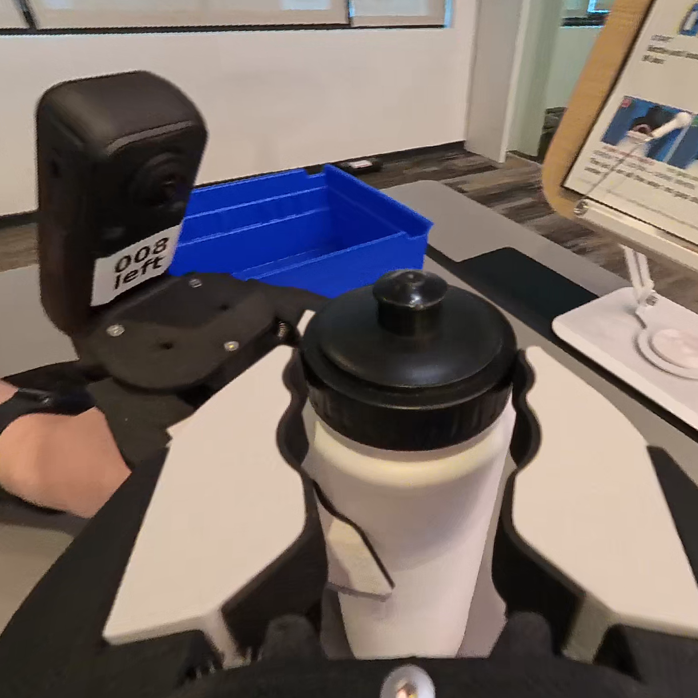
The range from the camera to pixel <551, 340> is 46 centimeters.
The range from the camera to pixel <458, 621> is 20 centimeters.
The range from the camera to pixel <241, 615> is 7 centimeters.
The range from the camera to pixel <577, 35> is 349 centimeters.
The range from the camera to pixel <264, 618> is 7 centimeters.
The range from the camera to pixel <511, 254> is 61 centimeters.
